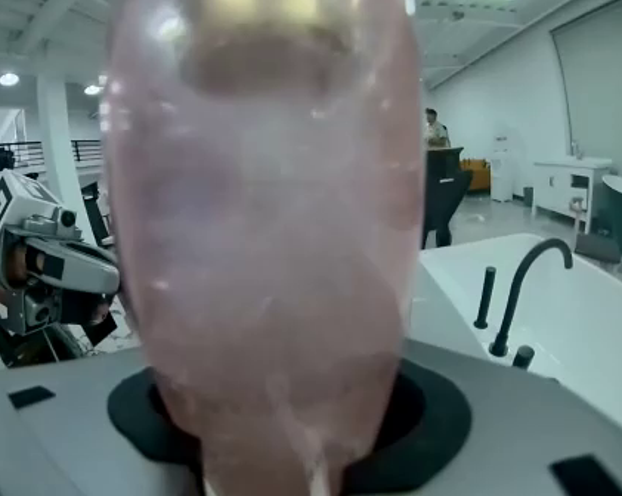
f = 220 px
Q1. Give me the depth of point (x=110, y=279). (Unit: m)
A1. 0.15 metres

Q2. In terms of distance to the camera, which is greater: point (x=476, y=191) or point (x=454, y=239)?
A2. point (x=476, y=191)

Q3. how far away is point (x=458, y=312) from the camera in this shot
(Unit: m)
A3. 0.68 metres

Q4. From the camera, how far is point (x=448, y=83) in m?
A4. 4.11 metres

Q5. From the viewpoint of this shot, is point (x=110, y=290) under 0.07 metres away?
A5. no

Q6. Tell me how far into the scene point (x=429, y=205) sits, measured from the camera. (Unit: m)
A6. 1.22 metres

Q7. Can you estimate how far point (x=448, y=83) is from point (x=110, y=279) in m?
A7. 6.55 metres

